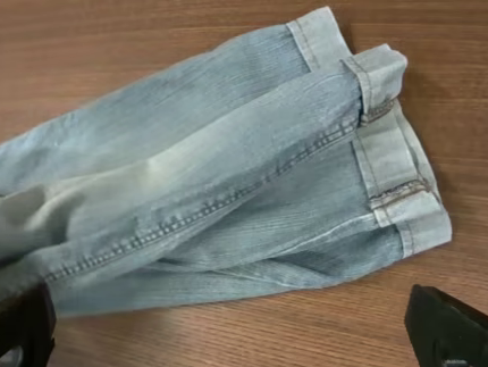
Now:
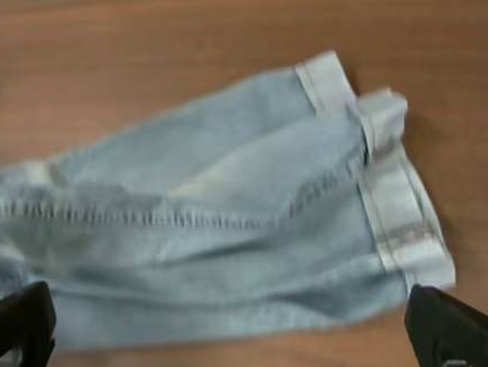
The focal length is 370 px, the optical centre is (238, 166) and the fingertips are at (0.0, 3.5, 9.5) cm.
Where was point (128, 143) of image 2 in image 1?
[116, 108]
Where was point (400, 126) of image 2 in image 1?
[397, 82]
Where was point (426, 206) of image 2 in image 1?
[422, 163]
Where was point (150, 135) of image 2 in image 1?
[138, 99]
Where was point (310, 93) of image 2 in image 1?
[303, 51]
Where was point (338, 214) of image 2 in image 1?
[330, 172]
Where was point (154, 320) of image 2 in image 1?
[148, 286]
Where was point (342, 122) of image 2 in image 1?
[337, 79]
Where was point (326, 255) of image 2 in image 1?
[319, 215]
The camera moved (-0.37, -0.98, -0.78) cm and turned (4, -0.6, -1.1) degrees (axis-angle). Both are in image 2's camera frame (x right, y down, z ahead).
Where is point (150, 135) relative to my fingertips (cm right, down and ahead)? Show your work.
In image 1: (138, 99)
Lens distortion: small, but the point shifts too little to triangulate reliably
Estimated depth ~ 32.9 cm
Right of the camera = (x - centre x) * depth / focal length = (150 - 238) * 32.9 / 370 = -7.8 cm
Down from the camera = (y - centre y) * depth / focal length = (135 - 166) * 32.9 / 370 = -2.8 cm
From the fingertips = (right, down, depth) - fingertips = (-7.8, -2.8, 32.9) - (0.0, 3.5, 9.5) = (-7.8, -6.3, 23.4) cm
Between the fingers? no
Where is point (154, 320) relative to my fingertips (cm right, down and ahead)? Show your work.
In image 1: (148, 286)
Lens distortion: small
With the camera's turn undone = (148, 286) rotated by (-4, 0.6, 1.1) degrees = (147, 313)
Parallax in x = 147 - 154 = -7 px, too small to triangulate
Estimated depth ~ 26.7 cm
Right of the camera = (x - centre x) * depth / focal length = (154 - 238) * 26.7 / 370 = -6.1 cm
Down from the camera = (y - centre y) * depth / focal length = (320 - 166) * 26.7 / 370 = 11.1 cm
From the fingertips = (right, down, depth) - fingertips = (-6.1, 11.1, 26.7) - (0.0, 3.5, 9.5) = (-6.1, 7.6, 17.2) cm
Between the fingers? no
